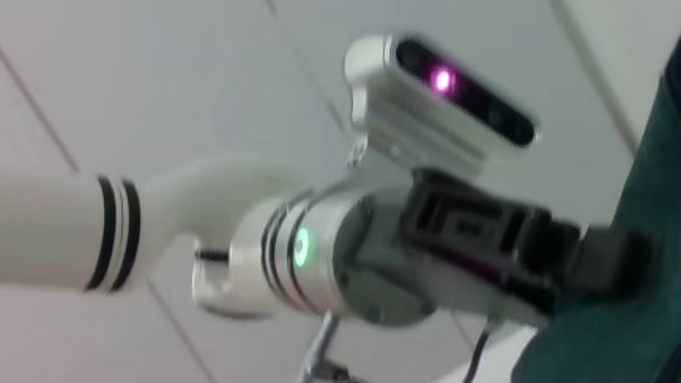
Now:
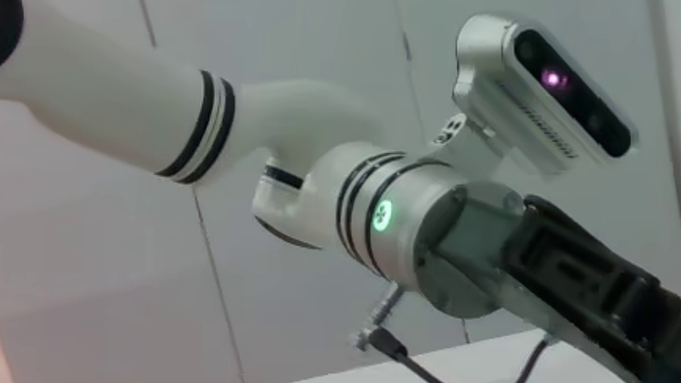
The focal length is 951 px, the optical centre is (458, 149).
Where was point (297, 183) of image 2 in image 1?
[224, 256]
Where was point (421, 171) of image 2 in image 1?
[329, 199]
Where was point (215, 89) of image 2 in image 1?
[114, 191]
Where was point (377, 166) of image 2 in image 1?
[288, 210]
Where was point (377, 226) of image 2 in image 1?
[298, 262]
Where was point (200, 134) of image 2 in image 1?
[111, 237]
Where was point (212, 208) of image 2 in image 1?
[201, 337]
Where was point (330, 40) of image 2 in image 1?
[262, 136]
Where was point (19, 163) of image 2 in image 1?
[0, 357]
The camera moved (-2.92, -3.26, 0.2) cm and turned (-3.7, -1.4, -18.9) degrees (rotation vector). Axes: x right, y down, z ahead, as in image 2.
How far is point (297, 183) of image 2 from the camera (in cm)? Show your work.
Match in image 1: (224, 256)
Lens distortion: small
With the camera's turn undone = (224, 256) rotated by (3.7, 1.4, 18.9) degrees = (237, 118)
Shift in y = 118 - 183 = -65 px
Pixels from centre = 118 - 149 = -31 px
Depth = (focal length × move down - pixels from centre × move ahead) / shift = (951 × (-3.26) - (-31) × 0.2) / (-65) = (-3100.26 - (-6.2)) / (-65) = -3094.06 / (-65) = 47.6 cm
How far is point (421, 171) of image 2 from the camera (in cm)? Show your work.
Match in image 1: (329, 199)
Lens distortion: small
With the camera's turn undone = (329, 199) rotated by (3.7, 1.4, 18.9) degrees = (353, 98)
Shift in y = 98 - 171 = -73 px
Pixels from centre = 98 - 149 = -51 px
Depth = (focal length × move down - pixels from centre × move ahead) / shift = (951 × (-3.26) - (-51) × 0.2) / (-73) = (-3100.26 - (-10.2)) / (-73) = -3090.06 / (-73) = 42.3 cm
